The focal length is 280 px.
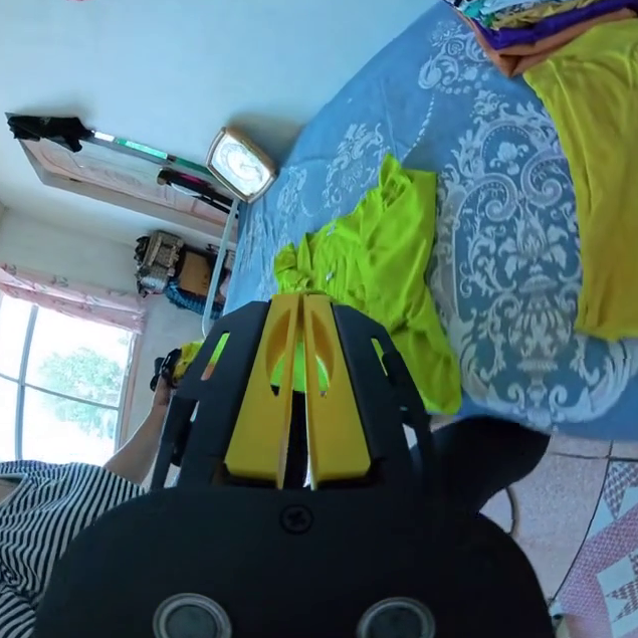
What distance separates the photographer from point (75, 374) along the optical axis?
4231mm

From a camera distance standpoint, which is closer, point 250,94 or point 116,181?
point 250,94

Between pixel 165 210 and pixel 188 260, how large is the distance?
3.210 ft

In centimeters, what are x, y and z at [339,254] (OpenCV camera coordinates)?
(7.6, -23.8, 103.1)

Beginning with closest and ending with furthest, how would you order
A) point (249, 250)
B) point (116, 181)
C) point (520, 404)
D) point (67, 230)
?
point (520, 404) → point (249, 250) → point (116, 181) → point (67, 230)

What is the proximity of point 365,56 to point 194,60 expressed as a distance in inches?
41.29

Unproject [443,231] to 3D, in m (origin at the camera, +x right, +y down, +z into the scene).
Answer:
(0.321, -0.218, 0.664)

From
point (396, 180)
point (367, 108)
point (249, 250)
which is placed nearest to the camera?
point (396, 180)

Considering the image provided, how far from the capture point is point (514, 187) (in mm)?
500

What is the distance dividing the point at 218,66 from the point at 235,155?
2.574 ft

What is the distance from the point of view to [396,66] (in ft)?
3.071

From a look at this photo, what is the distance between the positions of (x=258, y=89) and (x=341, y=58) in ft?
1.954

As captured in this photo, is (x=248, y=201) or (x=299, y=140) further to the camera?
(x=248, y=201)

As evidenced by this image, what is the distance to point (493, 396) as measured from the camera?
47.3 cm

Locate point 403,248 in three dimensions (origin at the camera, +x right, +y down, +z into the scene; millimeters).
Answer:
(228, -185, 725)

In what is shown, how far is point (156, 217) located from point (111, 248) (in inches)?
72.47

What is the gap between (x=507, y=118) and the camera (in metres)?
0.510

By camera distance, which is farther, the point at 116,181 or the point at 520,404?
the point at 116,181

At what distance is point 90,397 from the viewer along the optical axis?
172.57 inches

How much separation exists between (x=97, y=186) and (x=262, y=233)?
3.182 meters

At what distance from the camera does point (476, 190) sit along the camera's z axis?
590 millimetres

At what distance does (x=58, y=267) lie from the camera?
3.871m

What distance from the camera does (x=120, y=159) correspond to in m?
2.106
